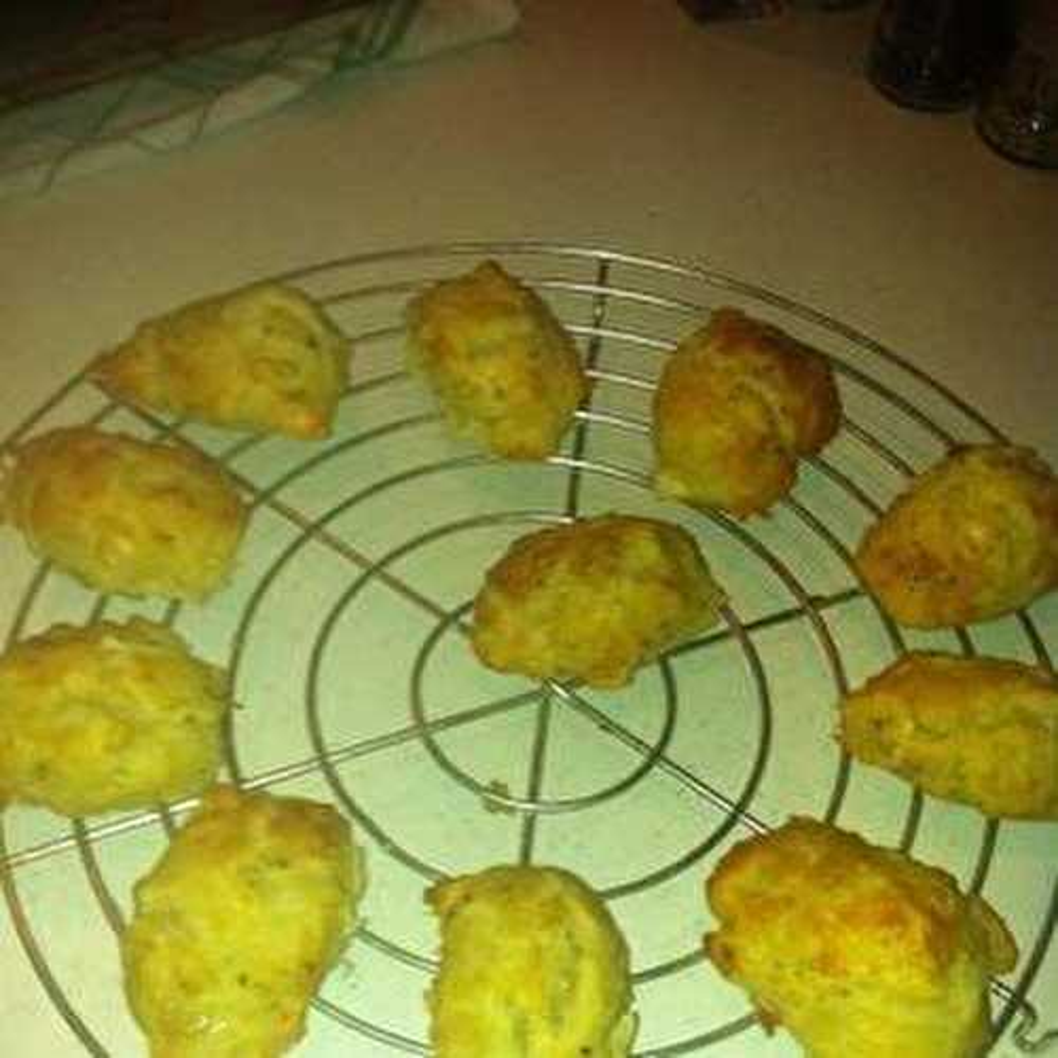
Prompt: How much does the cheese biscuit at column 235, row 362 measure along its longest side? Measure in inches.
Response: Maybe 3 in.

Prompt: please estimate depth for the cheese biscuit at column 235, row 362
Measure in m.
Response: 0.60 m, roughly.

